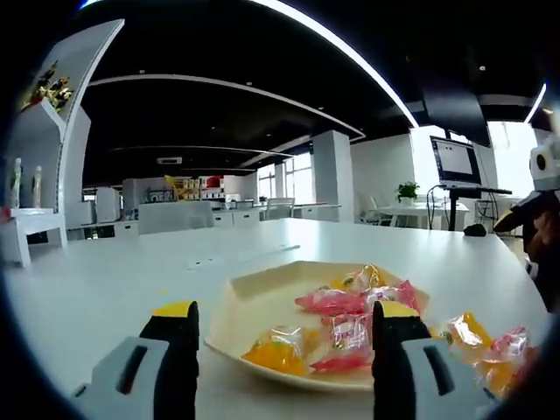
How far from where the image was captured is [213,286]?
25.4cm

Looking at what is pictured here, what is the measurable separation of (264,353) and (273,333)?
1.9 cm

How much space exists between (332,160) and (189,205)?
3.650m

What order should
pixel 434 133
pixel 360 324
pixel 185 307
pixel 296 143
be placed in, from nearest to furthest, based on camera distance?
pixel 185 307, pixel 360 324, pixel 434 133, pixel 296 143

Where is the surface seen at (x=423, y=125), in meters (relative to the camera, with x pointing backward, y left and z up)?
(-3.190, -3.349, 2.123)

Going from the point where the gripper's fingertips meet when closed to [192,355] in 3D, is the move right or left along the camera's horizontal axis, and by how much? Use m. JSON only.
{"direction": "left", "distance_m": 0.037}

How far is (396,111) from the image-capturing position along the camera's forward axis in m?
3.021

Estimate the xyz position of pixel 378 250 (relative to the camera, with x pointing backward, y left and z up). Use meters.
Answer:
(-0.395, -0.221, -0.091)

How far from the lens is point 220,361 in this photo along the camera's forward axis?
0.107 meters

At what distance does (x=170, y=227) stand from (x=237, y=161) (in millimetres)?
5547

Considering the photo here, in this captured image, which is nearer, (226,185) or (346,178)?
(346,178)

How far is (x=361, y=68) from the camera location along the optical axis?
5.574ft

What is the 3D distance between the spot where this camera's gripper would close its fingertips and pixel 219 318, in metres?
0.070

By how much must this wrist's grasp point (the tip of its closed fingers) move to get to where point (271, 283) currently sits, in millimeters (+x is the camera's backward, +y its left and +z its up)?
(-106, 16, -43)

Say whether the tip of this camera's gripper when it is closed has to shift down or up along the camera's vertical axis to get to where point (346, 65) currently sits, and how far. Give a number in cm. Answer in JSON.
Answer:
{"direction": "up", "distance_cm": 218.7}

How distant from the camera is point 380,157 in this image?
4291mm

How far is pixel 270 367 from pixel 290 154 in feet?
18.702

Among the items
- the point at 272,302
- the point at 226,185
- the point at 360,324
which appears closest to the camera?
the point at 360,324

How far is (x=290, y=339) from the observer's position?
10.4 cm

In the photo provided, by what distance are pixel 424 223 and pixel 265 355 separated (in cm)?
333.1

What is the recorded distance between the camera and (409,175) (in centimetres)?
368.7

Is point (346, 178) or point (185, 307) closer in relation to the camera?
point (185, 307)

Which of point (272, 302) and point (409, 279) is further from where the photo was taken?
point (409, 279)

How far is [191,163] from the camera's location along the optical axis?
569.4 centimetres

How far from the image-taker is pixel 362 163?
15.409ft

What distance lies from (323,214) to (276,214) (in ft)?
3.809

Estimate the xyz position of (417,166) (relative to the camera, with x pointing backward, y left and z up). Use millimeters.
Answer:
(-3521, -3189, 1110)
